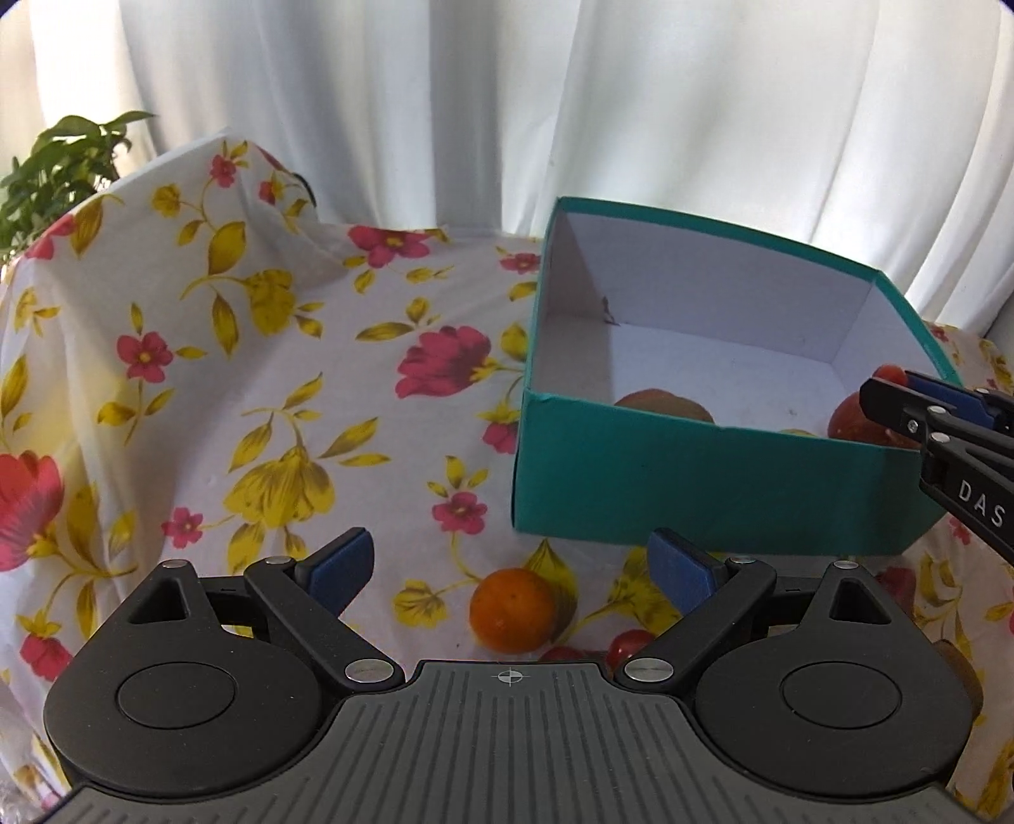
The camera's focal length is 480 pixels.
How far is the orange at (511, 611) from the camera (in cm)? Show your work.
Physical span ≈ 3.9 cm
Opposite edges: (469, 611), (556, 611)
Apparent span = 556 - 469 = 87 px
Distance from the camera = focal length · physical span / apparent span = 480 · 3.9 / 87 = 21.5 cm
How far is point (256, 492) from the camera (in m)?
0.27
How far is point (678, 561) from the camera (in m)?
0.12
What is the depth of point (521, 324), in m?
0.38
